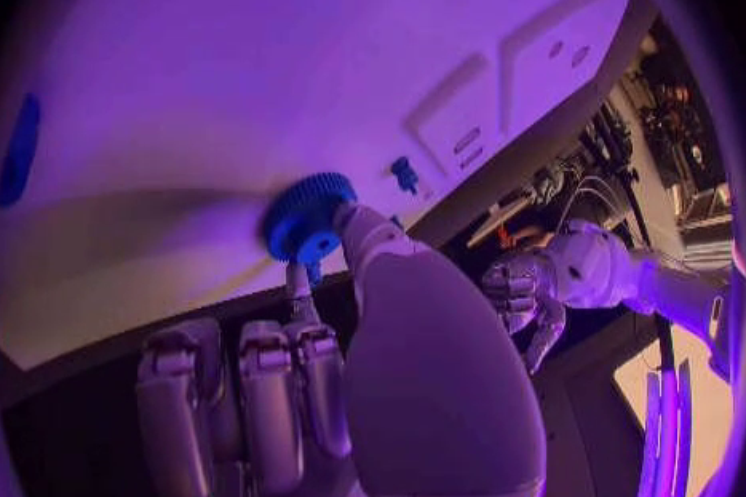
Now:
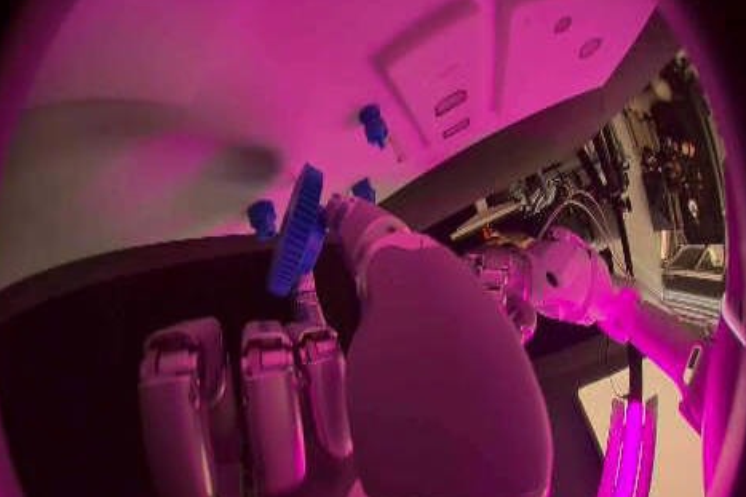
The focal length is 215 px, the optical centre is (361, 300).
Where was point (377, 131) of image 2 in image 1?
[409, 180]
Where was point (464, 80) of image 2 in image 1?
[477, 120]
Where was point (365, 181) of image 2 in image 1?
[393, 217]
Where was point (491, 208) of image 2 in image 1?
[503, 208]
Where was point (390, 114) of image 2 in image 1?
[417, 161]
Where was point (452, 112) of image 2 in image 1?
[469, 146]
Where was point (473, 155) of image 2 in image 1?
[486, 171]
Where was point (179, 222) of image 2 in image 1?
[233, 284]
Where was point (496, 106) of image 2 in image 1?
[504, 128]
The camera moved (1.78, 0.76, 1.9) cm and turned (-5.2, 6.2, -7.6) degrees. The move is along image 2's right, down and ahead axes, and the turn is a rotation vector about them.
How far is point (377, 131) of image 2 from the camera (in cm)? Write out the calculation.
Same point in image 1: (409, 180)
Lens distortion: too large to triangulate
Estimated depth ~ 11.2 cm
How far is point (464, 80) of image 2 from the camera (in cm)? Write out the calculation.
Same point in image 1: (477, 120)
Lens distortion: too large to triangulate
Estimated depth ~ 9.3 cm
